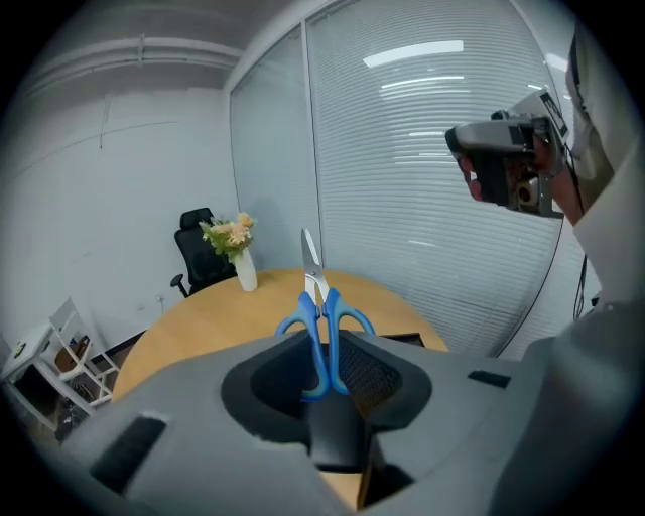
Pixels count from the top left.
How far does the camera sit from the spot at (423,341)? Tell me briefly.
329 millimetres.

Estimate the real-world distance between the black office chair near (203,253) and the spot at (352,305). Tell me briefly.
Around 1532 millimetres, point to point.

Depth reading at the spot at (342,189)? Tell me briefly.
The spot at (342,189) sits about 716 millimetres away.

